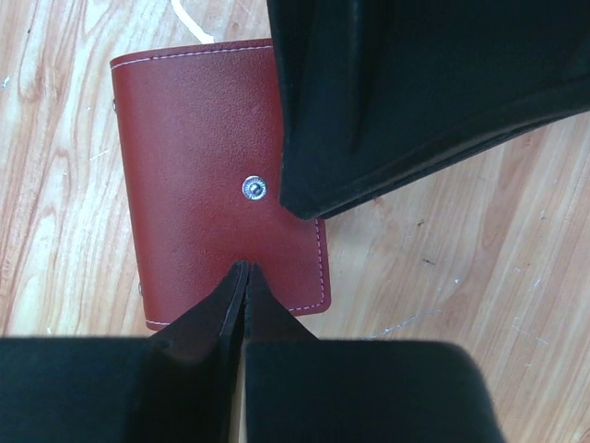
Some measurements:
What depth does the camera see the point at [52, 85] at, in centimeters? Leave out the unit.
Answer: 15
I'd like the distance from the camera to the point at [164, 305]. (Unit: centimeters) Leave out the unit.
Answer: 15
The point at [222, 273] is how far from the camera, in centimeters? Leave out the unit.
Answer: 15
What is the depth value of the point at [516, 367], in centimeters? Leave out the unit.
Answer: 20
Okay, the point at [189, 24] versus the point at [386, 256]: which one's closer to the camera?
Answer: point at [189, 24]
Find the distance between the point at [329, 368] and the camera. (Unit: centimeters) Leave out the unit.
Answer: 3
What distance separates the point at [516, 367] from the point at [222, 273], in centimeters? Leave out the unit.
Answer: 16
